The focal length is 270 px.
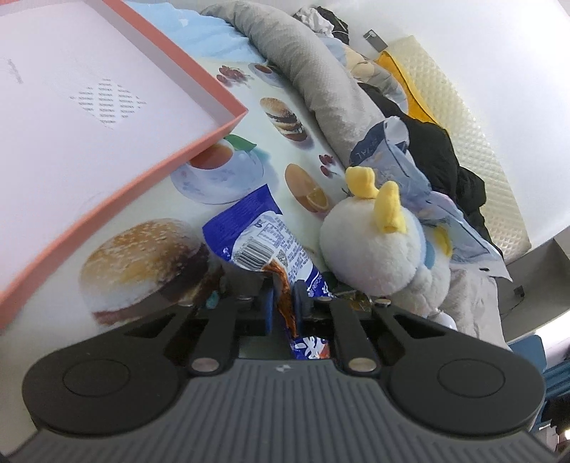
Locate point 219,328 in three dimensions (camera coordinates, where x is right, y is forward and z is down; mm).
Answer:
(-21, 77, 33)

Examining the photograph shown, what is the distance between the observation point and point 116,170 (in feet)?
0.49

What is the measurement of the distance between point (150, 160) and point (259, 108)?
0.683ft

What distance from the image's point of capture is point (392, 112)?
2.013 feet

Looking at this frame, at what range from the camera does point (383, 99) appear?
0.66 meters

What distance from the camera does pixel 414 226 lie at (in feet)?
0.80

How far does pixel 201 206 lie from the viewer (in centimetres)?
19.3

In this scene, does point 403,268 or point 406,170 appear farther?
point 406,170

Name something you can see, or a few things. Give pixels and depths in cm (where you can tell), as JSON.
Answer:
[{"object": "blue snack packet", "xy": [249, 232]}, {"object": "open pink box", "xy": [228, 124], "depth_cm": 20.2}, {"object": "white plush toy", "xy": [374, 245], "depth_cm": 22.0}]

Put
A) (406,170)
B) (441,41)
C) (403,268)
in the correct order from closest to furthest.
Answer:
1. (403,268)
2. (406,170)
3. (441,41)

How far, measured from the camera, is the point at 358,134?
43.0cm

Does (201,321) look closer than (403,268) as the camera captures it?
Yes

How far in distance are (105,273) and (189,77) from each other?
205 millimetres

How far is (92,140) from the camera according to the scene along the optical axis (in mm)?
142

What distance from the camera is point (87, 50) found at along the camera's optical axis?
0.16 meters

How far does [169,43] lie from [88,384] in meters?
0.29

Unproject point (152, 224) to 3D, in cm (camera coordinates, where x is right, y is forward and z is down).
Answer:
(-8.4, 15.6, 0.1)

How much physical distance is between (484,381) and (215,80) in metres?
0.28
